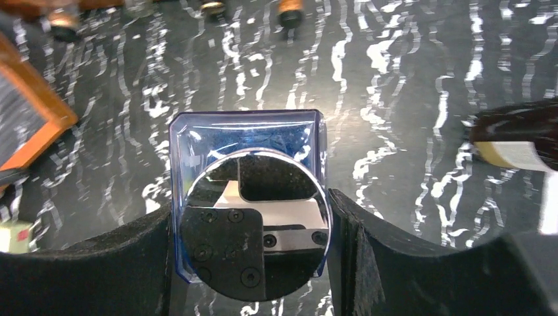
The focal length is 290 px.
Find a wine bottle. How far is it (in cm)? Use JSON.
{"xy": [514, 131], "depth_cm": 29.1}
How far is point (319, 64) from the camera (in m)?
0.375
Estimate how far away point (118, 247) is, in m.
0.073
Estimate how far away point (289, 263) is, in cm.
10.1
